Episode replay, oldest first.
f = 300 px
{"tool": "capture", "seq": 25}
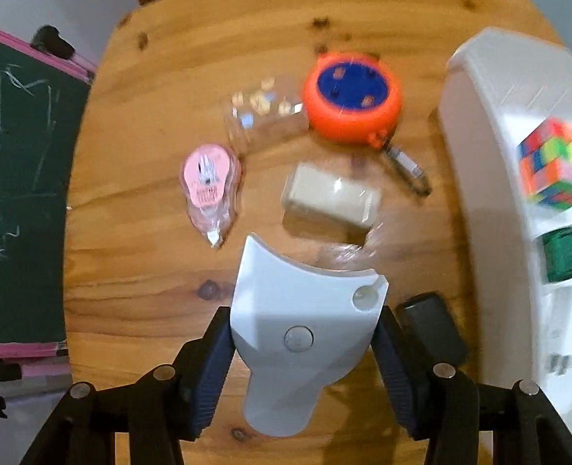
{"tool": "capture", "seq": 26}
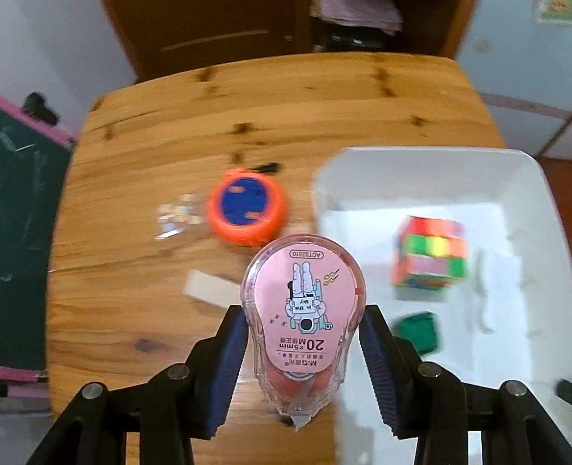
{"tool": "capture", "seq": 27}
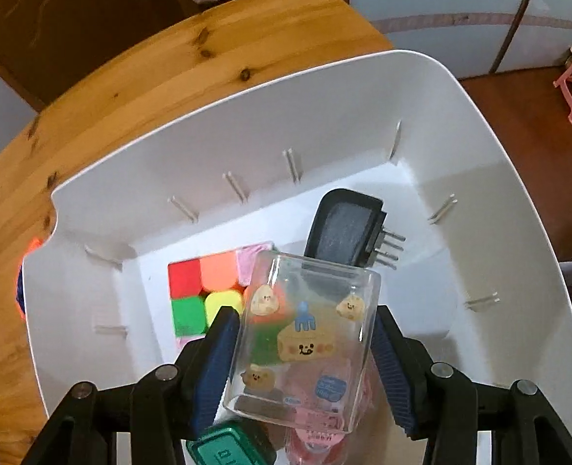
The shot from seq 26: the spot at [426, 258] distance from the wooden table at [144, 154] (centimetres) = 35.8
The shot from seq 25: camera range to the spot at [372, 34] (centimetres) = 24.8
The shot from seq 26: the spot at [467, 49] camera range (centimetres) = 61.3
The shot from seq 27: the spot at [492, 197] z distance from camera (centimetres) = 11.2
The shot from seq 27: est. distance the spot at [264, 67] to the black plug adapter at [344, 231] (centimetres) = 17.5
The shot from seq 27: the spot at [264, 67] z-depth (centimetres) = 24.0
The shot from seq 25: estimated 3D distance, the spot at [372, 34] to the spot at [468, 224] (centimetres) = 21.0
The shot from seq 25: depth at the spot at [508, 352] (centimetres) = 13.3
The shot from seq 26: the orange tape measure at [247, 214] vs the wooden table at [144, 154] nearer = orange tape measure
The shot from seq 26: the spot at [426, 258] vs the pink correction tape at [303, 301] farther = spot at [426, 258]
